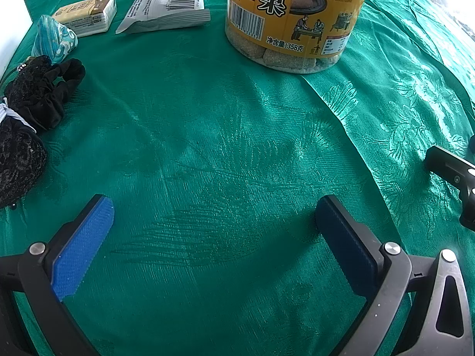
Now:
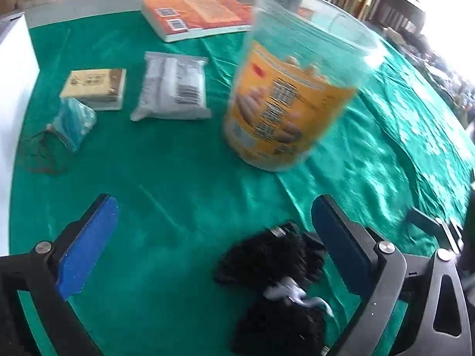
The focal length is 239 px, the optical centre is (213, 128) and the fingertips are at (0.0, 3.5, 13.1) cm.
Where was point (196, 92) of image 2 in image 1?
[191, 0]
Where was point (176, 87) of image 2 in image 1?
out of view
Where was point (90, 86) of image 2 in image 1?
[74, 11]
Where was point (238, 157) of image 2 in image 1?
[247, 57]
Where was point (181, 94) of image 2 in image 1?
[173, 2]
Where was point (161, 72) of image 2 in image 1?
out of view
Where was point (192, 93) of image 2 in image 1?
[186, 0]
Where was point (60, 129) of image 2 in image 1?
[35, 53]
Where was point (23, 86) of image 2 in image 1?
[10, 35]
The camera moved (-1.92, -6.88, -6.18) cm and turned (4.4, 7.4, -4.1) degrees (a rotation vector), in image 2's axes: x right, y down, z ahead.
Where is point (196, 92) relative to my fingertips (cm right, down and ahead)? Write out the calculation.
In image 1: (191, 0)
Lens distortion: too large to triangulate
Estimated depth ~ 27.7 cm
Right of the camera = (x - centre x) * depth / focal length = (196 - 213) * 27.7 / 239 = -2.0 cm
Down from the camera = (y - centre y) * depth / focal length = (92 - 128) * 27.7 / 239 = -4.2 cm
Offset = (right, down, depth) - fingertips = (-2.0, -4.2, 27.7) - (0.0, 3.5, 13.1) = (-2.0, -7.7, 14.6) cm
Between the fingers? no
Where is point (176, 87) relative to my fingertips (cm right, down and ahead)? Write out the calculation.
In image 1: out of view, so can't triangulate
Estimated depth ~ 27.9 cm
Right of the camera = (x - centre x) * depth / focal length = (176 - 213) * 27.9 / 239 = -4.3 cm
Down from the camera = (y - centre y) * depth / focal length = (87 - 128) * 27.9 / 239 = -4.8 cm
Offset = (right, down, depth) - fingertips = (-4.3, -4.8, 27.9) - (0.0, 3.5, 13.1) = (-4.3, -8.3, 14.8) cm
Between the fingers? no
